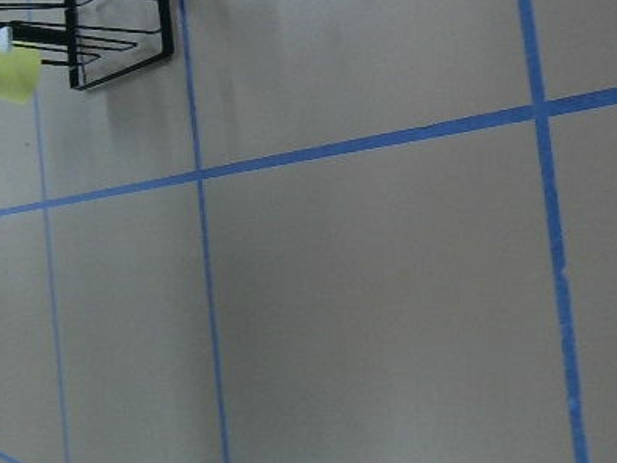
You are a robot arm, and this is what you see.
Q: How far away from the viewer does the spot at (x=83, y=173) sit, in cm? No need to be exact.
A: 91
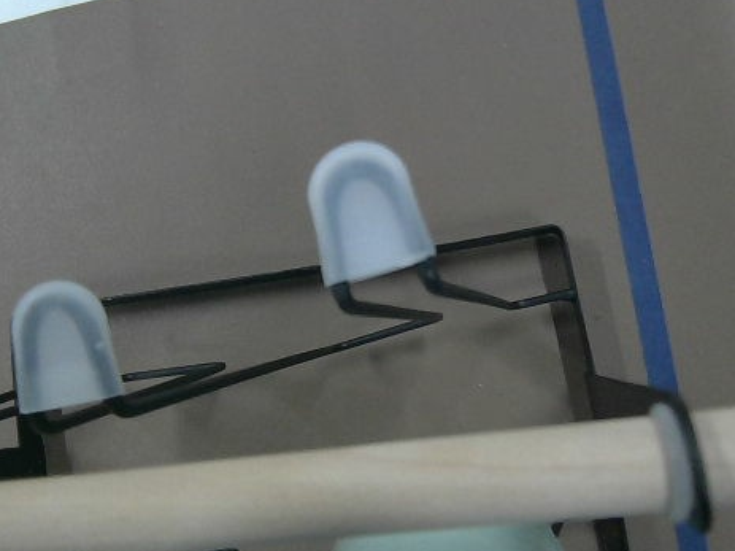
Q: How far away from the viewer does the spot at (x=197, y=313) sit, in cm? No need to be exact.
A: 31
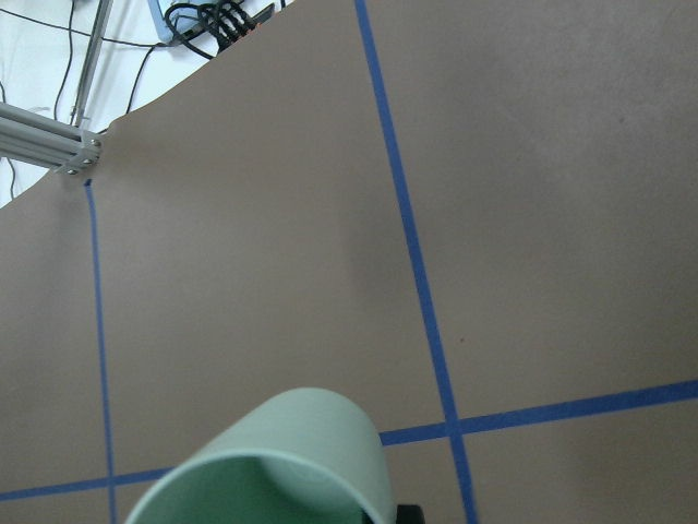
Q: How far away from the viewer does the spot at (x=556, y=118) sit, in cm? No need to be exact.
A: 35
